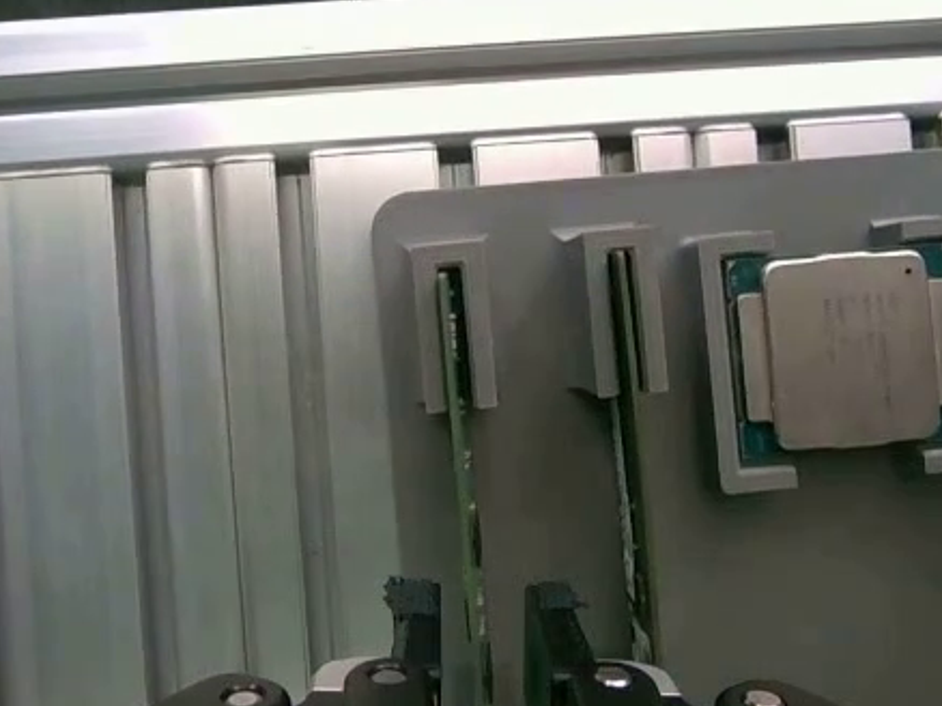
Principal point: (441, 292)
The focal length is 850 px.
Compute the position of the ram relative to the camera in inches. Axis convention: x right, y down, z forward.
0.2, 1.5, 6.9

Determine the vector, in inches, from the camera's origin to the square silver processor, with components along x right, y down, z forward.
3.5, 0.5, 7.4

